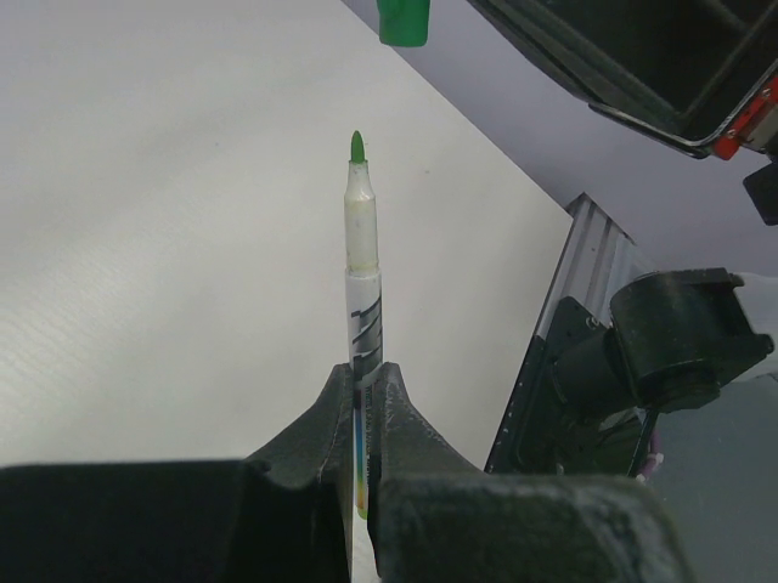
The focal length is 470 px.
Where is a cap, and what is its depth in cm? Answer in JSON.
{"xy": [404, 22], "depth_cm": 10.0}
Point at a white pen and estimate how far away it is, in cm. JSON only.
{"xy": [361, 243], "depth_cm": 11.8}
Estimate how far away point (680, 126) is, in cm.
11.2
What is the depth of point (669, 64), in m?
0.11
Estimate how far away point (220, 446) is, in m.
0.25
